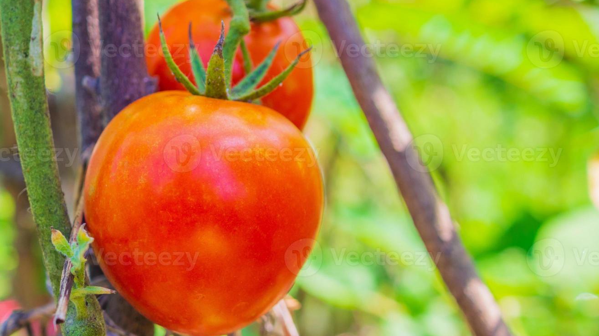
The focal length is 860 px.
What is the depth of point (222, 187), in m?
0.243
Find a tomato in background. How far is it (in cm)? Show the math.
Position in the image: (256, 44)
Endpoints: (156, 24), (312, 80)
Span in pixels = √((312 - 156)² + (80 - 24)²) = 166 px
Real span ≈ 5.8 cm
Distance from the camera = focal length × real span / span in pixels = 860 × 5.8 / 166 = 30.0 cm
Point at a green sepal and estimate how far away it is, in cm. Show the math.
Position in the image: (174, 64)
Endpoints: (158, 16), (194, 94)
Span in pixels = √((194 - 158)² + (94 - 16)²) = 86 px
Real span ≈ 2.6 cm
Distance from the camera = focal length × real span / span in pixels = 860 × 2.6 / 86 = 26.0 cm
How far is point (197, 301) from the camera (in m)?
0.247
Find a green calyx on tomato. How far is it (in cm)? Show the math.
Position in the image: (218, 76)
Endpoints: (166, 61), (285, 78)
Span in pixels = √((285 - 166)² + (78 - 61)²) = 120 px
Real span ≈ 3.7 cm
Distance from the camera = focal length × real span / span in pixels = 860 × 3.7 / 120 = 26.5 cm
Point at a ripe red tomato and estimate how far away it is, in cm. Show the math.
Position in the image: (202, 209)
Endpoints: (162, 92), (242, 325)
Span in pixels = √((242 - 162)² + (325 - 92)²) = 246 px
Real span ≈ 7.0 cm
Distance from the camera = focal length × real span / span in pixels = 860 × 7.0 / 246 = 24.5 cm
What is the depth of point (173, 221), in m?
0.240
